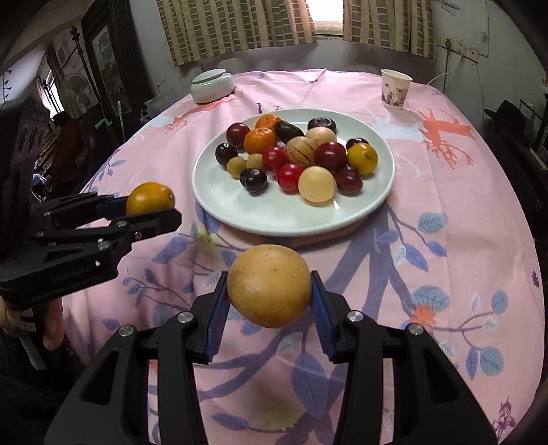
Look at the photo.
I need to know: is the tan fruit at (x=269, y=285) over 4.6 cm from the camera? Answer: yes
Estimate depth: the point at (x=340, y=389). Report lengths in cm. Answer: The camera is 11.7 cm from the point at (x=340, y=389).
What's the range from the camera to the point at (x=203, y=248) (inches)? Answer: Its depth is about 8.5 in.
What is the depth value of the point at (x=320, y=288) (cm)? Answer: Its depth is about 9.7 cm.
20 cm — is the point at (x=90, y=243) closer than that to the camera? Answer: yes
